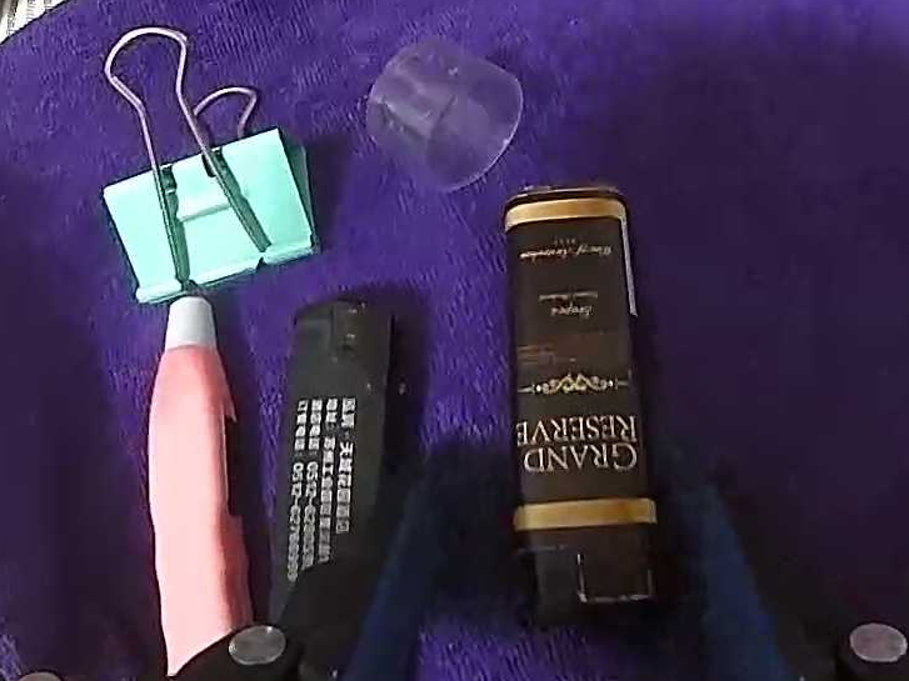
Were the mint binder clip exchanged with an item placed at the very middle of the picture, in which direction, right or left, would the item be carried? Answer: left
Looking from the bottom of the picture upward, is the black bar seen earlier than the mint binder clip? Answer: yes
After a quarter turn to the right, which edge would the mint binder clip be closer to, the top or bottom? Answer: top
